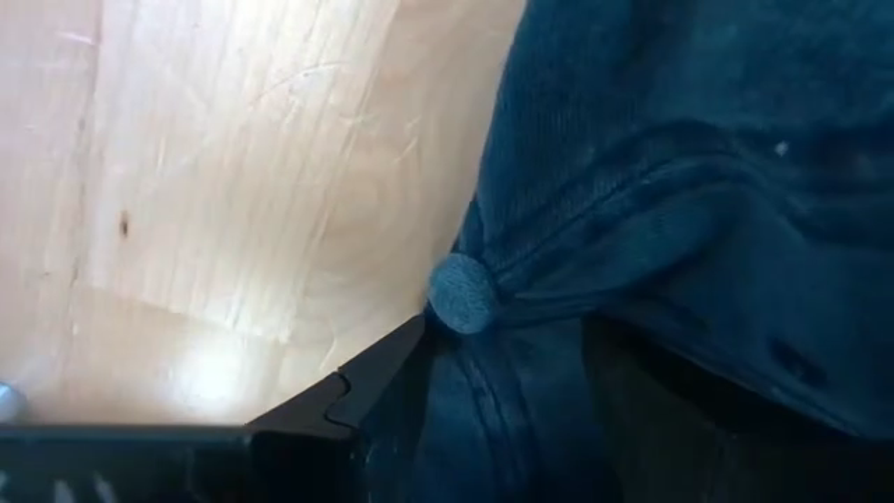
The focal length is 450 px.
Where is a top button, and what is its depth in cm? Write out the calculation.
Position in the image: (458, 292)
Opposite edges: (436, 267), (489, 321)
Size in the image = sqrt((489 - 436)**2 + (321 - 267)**2) = 76 px
True size ~ 1.7 cm
Depth = focal length * true size / size in the image = 450 * 1.7 / 76 = 10.1 cm
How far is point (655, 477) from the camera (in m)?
0.067
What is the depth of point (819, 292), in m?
0.090
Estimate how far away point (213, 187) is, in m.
0.092
